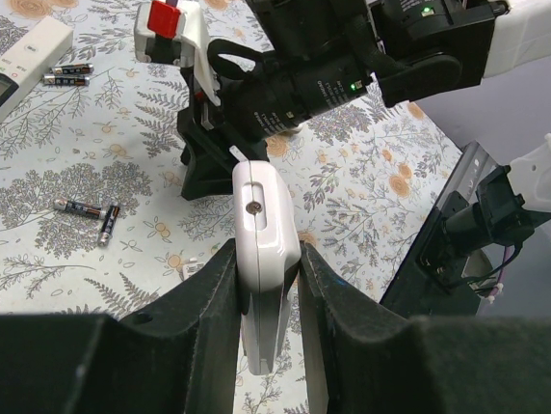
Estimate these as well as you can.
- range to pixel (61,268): 309 mm.
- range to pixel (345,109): 609 mm.
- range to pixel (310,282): 100 mm.
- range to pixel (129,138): 396 mm.
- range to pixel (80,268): 316 mm.
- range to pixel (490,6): 234 mm.
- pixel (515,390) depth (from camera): 30 mm.
